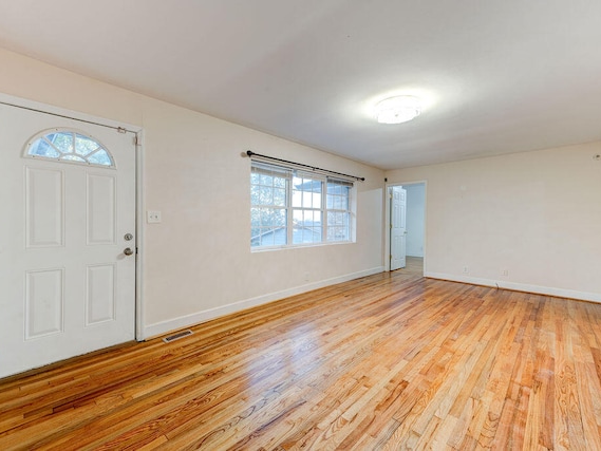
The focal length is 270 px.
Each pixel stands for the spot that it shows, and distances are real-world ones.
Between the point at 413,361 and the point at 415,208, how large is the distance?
7.49 m

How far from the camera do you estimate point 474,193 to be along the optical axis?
16.9 feet

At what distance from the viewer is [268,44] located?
185 centimetres

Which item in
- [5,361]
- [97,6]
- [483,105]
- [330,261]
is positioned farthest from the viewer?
[330,261]

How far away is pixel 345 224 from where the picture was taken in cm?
540

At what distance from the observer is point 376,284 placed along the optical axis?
16.4 ft

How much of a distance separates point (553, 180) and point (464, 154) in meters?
1.35

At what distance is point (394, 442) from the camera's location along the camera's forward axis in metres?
1.45

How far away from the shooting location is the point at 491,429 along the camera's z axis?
156cm

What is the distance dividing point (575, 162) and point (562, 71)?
3.02 meters

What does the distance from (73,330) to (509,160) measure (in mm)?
6497

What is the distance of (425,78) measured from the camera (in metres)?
2.29

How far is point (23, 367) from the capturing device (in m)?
2.01

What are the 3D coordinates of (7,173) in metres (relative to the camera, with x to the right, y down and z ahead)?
(-2.18, -0.39, 1.93)

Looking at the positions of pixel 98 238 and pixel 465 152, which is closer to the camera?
pixel 98 238

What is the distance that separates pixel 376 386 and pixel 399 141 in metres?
3.35

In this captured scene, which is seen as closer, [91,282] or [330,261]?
[91,282]

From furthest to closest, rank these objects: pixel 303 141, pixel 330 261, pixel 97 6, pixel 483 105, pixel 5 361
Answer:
1. pixel 330 261
2. pixel 303 141
3. pixel 483 105
4. pixel 5 361
5. pixel 97 6

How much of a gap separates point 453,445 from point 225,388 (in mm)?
1416

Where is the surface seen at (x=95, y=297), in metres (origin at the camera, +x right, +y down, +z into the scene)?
(-1.85, 0.65, 2.35)

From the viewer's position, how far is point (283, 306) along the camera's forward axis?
144 inches

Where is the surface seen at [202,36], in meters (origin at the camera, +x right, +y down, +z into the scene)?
(-0.67, -1.27, 1.78)

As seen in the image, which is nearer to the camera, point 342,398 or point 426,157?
point 342,398
